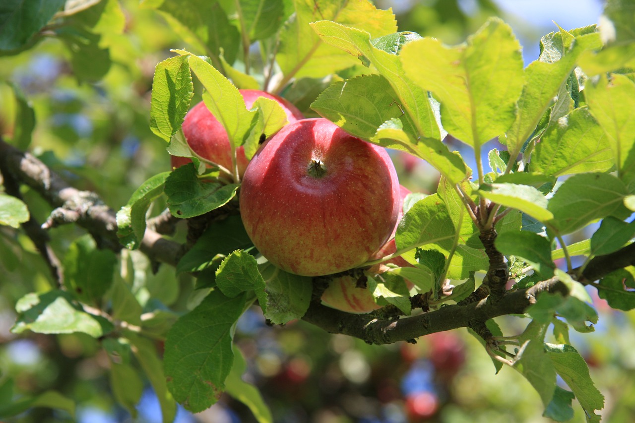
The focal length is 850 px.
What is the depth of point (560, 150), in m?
0.380
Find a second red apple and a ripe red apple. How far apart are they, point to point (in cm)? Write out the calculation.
Second red apple: pixel (217, 134), depth ≈ 44.8 cm
Ripe red apple: pixel (319, 198), depth ≈ 40.1 cm
Offset across the image ≈ 6.4 cm
Depth offset = 44.8 - 40.1 = 4.7 cm
Distance = √(offset across the image² + depth offset²) = √(6.4² + 4.7²) = 7.9 cm
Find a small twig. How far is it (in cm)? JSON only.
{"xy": [494, 265], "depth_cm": 37.6}
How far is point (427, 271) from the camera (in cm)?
41.7
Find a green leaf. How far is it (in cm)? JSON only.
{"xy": [401, 101], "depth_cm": 38.6}
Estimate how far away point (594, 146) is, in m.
0.378
